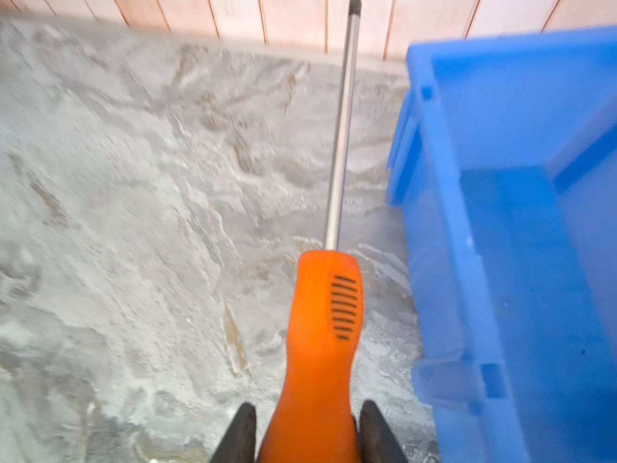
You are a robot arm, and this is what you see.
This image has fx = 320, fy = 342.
For this image, determine the depth of the point at x=500, y=17. Around 306 mm.
Tell me the distance between the point at x=110, y=366 and the point at x=427, y=80. Around 284 mm.
Say how far the point at x=78, y=235 is from the point at x=523, y=271. Around 376 mm.
